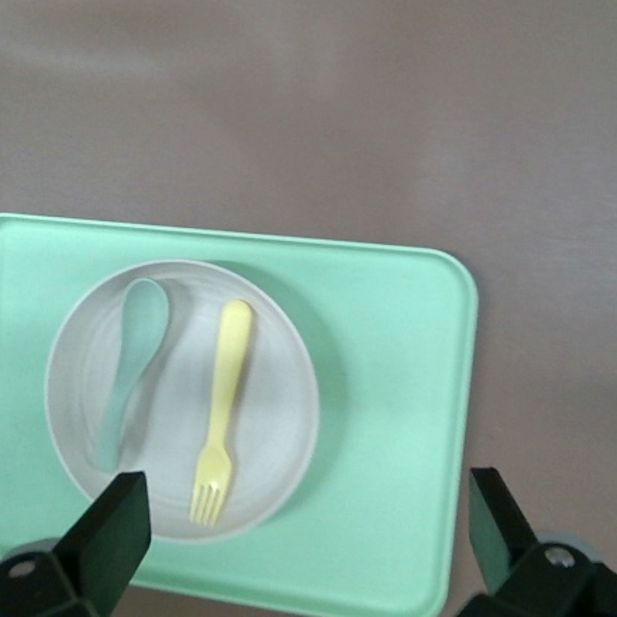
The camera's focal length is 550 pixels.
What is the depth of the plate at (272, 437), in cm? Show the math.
True size ≈ 19.8 cm
Edges: (61, 327), (306, 468)
Size in the image = √((306 − 61)² + (468 − 327)²) = 283 px
Distance = focal length × true size / size in the image = 550 × 19.8 / 283 = 38.5 cm
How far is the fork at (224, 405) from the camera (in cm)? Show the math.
True size ≈ 16.4 cm
Edges: (205, 525), (241, 301)
Size in the image = √((241 − 205)² + (525 − 301)²) = 227 px
Distance = focal length × true size / size in the image = 550 × 16.4 / 227 = 39.7 cm
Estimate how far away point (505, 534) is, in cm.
11.5
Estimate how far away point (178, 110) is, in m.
0.394
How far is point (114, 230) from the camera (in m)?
0.400
